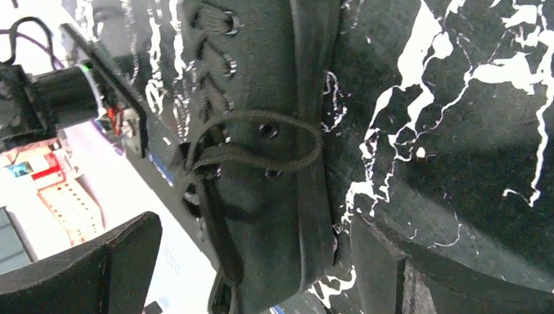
Q1. I'm trying to tell which is farther from the camera, the spot at pixel <118, 125> or the spot at pixel <444, 201>.
A1. the spot at pixel <118, 125>

Q2. Tell me the distance from the viewpoint to the spot at pixel <74, 151>.
A2. about 720 mm

Q3. Along the viewing direction, how far away is the spot at pixel <285, 116>?
A3. about 155 mm

Q4. Say the depth of the spot at pixel <510, 158>.
A4. about 130 mm

